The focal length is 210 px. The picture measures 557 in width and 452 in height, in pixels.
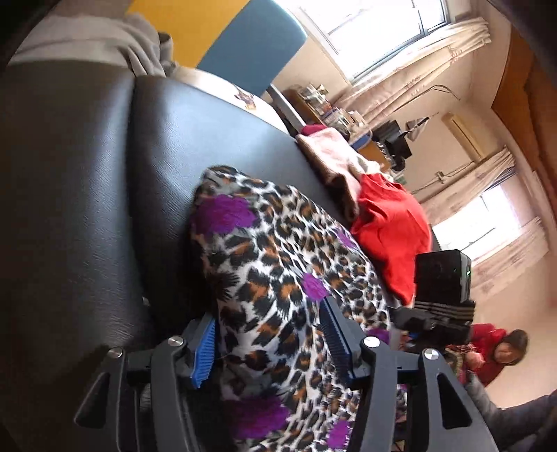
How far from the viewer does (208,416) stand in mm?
87

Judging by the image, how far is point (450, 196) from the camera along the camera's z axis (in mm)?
2288

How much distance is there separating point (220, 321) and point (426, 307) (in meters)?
0.249

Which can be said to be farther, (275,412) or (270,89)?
(270,89)

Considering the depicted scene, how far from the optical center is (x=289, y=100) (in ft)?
4.027

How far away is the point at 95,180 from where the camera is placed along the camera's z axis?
109 mm

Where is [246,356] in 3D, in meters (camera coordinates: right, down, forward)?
(-0.012, 0.050, 0.085)

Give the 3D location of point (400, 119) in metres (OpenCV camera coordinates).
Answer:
(1.406, -1.353, 1.807)

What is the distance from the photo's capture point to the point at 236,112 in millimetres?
335

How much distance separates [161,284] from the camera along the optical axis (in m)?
0.120

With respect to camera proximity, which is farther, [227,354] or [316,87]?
[316,87]

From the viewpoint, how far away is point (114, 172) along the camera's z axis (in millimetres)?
124

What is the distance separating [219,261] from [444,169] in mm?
3452

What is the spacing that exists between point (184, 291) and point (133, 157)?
4.73 inches

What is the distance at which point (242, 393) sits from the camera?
84 mm

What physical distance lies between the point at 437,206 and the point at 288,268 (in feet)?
11.026

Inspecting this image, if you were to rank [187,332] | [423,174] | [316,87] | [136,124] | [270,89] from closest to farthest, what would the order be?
[187,332], [136,124], [270,89], [316,87], [423,174]

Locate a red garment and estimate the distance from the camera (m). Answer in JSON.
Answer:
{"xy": [390, 225], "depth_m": 0.446}
